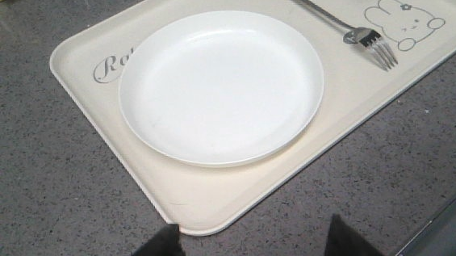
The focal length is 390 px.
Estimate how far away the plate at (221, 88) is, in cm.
35.0
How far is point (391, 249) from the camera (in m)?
0.286
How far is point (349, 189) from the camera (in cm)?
31.3
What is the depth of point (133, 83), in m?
0.368
